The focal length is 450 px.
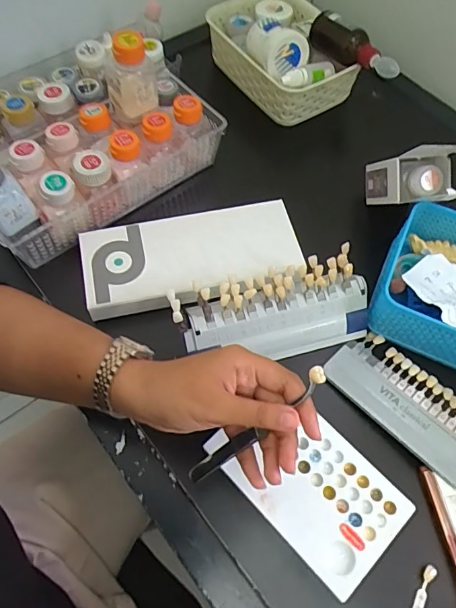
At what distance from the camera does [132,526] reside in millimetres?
499

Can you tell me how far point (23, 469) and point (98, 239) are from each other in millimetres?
254

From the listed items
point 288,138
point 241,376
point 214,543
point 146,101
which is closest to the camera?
point 241,376

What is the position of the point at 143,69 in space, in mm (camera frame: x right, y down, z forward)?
(-94, -262, 506)

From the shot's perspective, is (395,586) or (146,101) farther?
(146,101)

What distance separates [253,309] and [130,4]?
1.678 ft

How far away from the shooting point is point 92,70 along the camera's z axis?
0.52 m

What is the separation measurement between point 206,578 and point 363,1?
785mm

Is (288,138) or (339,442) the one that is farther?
(288,138)

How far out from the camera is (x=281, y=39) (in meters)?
0.53

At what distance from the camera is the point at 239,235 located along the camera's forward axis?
0.47 metres

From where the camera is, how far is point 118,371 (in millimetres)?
324

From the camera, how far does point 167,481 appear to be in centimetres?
37.3

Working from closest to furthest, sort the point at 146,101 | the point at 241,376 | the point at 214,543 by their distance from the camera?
1. the point at 241,376
2. the point at 214,543
3. the point at 146,101

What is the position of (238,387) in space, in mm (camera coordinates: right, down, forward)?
(7, 58, 315)

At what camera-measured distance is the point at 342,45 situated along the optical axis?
55.4cm

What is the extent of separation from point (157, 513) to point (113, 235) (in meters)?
0.26

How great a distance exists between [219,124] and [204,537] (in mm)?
405

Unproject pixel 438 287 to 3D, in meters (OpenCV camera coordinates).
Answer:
(0.197, -0.015, 0.425)

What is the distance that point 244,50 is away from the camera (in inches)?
22.62

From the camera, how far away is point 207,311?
39.5 cm

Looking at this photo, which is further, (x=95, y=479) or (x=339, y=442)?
(x=95, y=479)

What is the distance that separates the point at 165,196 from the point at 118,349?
245 millimetres
